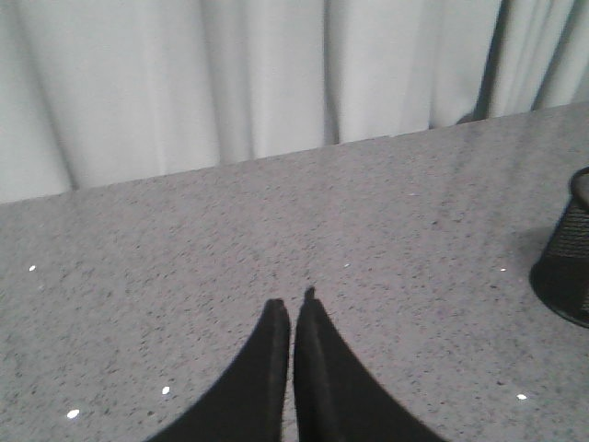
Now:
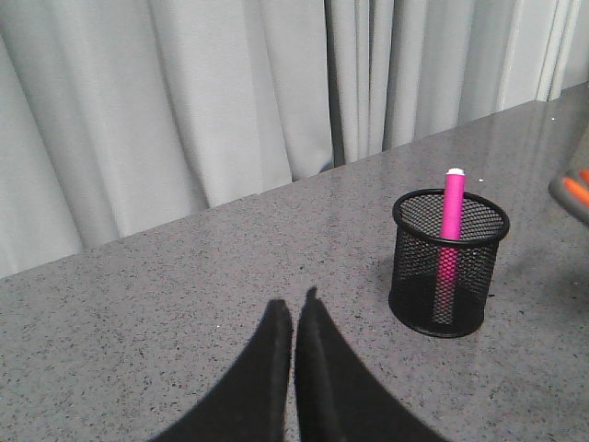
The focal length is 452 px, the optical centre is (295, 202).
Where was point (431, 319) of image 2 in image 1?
[579, 307]
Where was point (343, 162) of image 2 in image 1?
[485, 115]
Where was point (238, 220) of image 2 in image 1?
[370, 161]
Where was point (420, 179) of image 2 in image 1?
[577, 148]
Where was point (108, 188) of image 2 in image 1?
[253, 109]
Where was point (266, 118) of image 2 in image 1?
[419, 56]
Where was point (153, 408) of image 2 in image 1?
hidden
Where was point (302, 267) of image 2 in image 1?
[435, 222]
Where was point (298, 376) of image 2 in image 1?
on the gripper
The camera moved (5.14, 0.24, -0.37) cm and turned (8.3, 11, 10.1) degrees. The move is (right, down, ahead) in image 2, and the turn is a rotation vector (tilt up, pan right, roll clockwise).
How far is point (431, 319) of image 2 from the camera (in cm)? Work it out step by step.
In image 1: (579, 307)
Lens distortion: small
Corrected for the turn = (579, 307) rotated by (-8.3, -11, -10.1) degrees = (496, 323)
Parallax in x = 496 - 431 = 65 px
Pixels from centre = 496 - 295 = 201 px
Depth = (focal length * move right - pixels from centre * move ahead) / parallax = (452 * 5.14 - 201 * (-0.37)) / 65 = (2323.28 - (-74.37)) / 65 = 2397.65 / 65 = 36.9 cm
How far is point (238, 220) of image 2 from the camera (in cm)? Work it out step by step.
In image 1: (370, 161)
Lens distortion: small
Corrected for the turn = (370, 161) rotated by (-8.3, -11, -10.1) degrees = (280, 222)
Parallax in x = 280 - 238 = 42 px
Pixels from centre = 280 - 295 = -15 px
Depth = (focal length * move right - pixels from centre * move ahead) / parallax = (452 * 5.14 - (-15) * (-0.37)) / 42 = (2323.28 - 5.55) / 42 = 2317.73 / 42 = 55.2 cm
